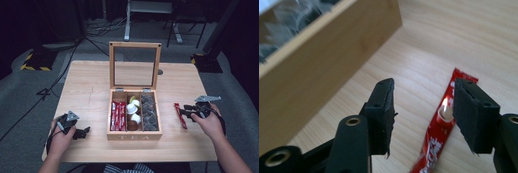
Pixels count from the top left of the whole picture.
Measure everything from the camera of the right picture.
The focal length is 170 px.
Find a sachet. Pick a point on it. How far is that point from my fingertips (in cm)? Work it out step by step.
Where the fingertips would meet: at (423, 89), depth ~ 11.2 cm
Sachet: at (438, 132), depth ~ 15.1 cm
Ahead = object depth - fingertip depth = 15.1 - 11.2 = 3.9 cm
Right of the fingertips ~ 1.7 cm
Down from the fingertips ~ 4.1 cm
Straight-line distance = sqrt(ahead**2 + right**2 + down**2) = sqrt(3.9**2 + 1.7**2 + 4.1**2) = 5.9 cm
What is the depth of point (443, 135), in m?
0.151
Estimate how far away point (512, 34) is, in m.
0.208
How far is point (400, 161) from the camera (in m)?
0.151
